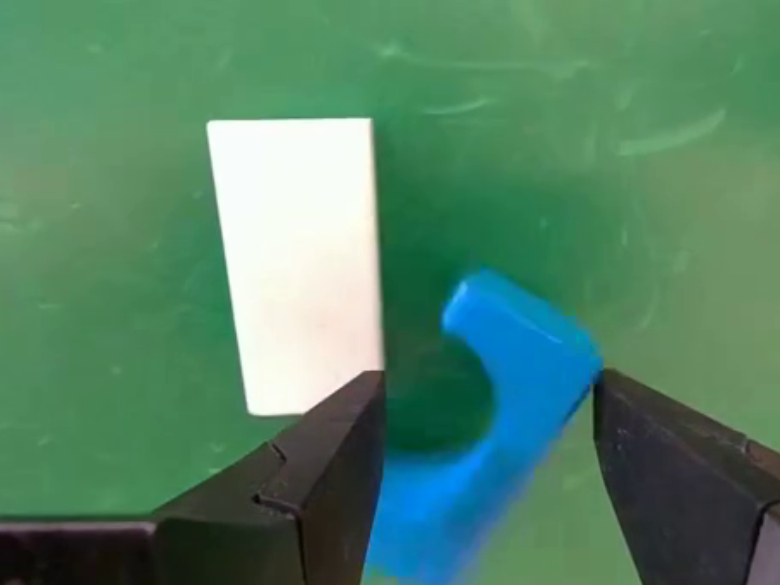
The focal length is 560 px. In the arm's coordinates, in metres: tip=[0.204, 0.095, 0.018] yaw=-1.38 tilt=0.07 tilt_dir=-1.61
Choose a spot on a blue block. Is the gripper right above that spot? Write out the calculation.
Blue block: pixel (504, 367)
Where the gripper would land: (500, 393)
Error right in the picture ~ 0.001 m
Error up in the picture ~ 0.004 m
Picture right, in the arm's axes = (cos(yaw), sin(yaw)) = (cos(-1.38), sin(-1.38)) = (0.190, -0.982)
Picture up, in the arm's axes = (-sin(yaw), cos(yaw)) = (0.982, 0.190)
Move = error right * picture right + error up * picture up = 0.001 * (0.190, -0.982) + 0.004 * (0.982, 0.190) = (0.004, 0.000) m
Target = tip + move = (0.204, 0.095) + (0.004, 0.000) = (0.208, 0.095) m
Length of the move = sqrt(0.004**2 + 0.000**2) = 0.004 m
Lined up (within 0.02 m)? 0.004 < 0.02, so yes
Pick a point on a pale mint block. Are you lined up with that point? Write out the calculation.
Pale mint block: pixel (295, 258)
Where the gripper would land: (500, 393)
Error right in the picture ~ -0.041 m
Error up in the picture ~ 0.024 m
Picture right, in the arm's axes = (cos(yaw), sin(yaw)) = (cos(-1.38), sin(-1.38)) = (0.190, -0.982)
Picture up, in the arm's axes = (-sin(yaw), cos(yaw)) = (0.982, 0.190)
Move = error right * picture right + error up * picture up = -0.041 * (0.190, -0.982) + 0.024 * (0.982, 0.190) = (0.016, 0.045) m
Target = tip + move = (0.204, 0.095) + (0.016, 0.045) = (0.220, 0.140) m
Length of the move = sqrt(0.016**2 + 0.045**2) = 0.048 m
Lined up (within 0.02 m)? 0.048 >= 0.02, so no
